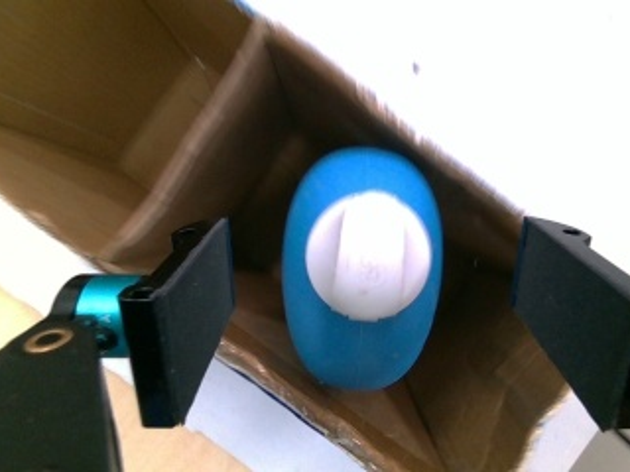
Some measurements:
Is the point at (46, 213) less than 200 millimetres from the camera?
Yes
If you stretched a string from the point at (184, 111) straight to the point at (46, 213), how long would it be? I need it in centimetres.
17.6 centimetres
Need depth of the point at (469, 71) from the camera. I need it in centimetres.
30.7 centimetres
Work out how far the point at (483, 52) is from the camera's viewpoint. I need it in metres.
0.307 metres
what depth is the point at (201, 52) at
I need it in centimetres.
27.3 centimetres
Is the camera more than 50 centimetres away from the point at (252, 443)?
No
